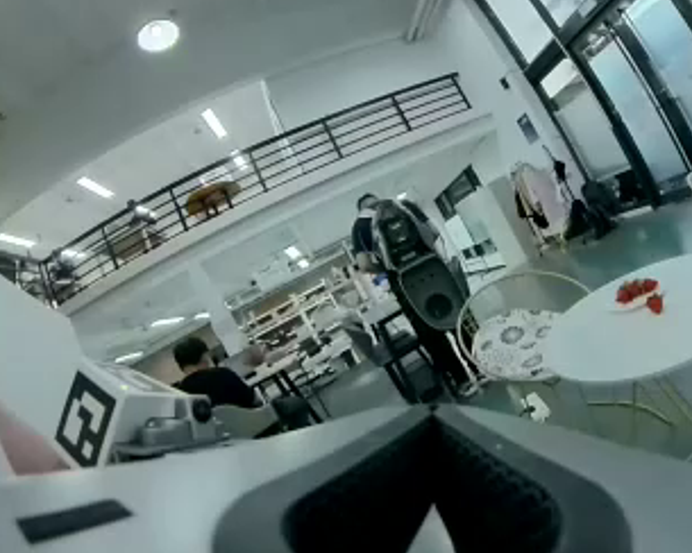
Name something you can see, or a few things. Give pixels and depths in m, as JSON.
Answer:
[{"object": "strawberry", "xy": [652, 302], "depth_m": 0.494}]

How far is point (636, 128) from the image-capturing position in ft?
9.759

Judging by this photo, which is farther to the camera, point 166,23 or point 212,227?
point 212,227

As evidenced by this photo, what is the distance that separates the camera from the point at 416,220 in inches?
82.73

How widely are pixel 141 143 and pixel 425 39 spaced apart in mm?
5335

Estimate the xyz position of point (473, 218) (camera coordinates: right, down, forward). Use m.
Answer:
(2.297, -1.061, 5.919)

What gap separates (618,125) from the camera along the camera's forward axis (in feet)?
10.402

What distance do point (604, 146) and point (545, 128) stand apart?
922 millimetres

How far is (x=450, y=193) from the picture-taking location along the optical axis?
6.389 metres

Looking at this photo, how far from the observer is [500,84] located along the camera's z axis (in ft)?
14.802

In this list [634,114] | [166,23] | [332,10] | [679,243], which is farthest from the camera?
[332,10]

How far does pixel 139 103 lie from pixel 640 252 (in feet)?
22.876

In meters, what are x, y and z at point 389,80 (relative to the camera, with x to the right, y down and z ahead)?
(0.606, -3.349, 5.329)

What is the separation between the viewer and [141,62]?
4493 millimetres

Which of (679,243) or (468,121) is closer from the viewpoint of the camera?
(679,243)

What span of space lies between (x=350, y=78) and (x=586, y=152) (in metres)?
4.028

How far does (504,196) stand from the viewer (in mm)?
5196

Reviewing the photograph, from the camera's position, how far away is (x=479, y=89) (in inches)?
197.05
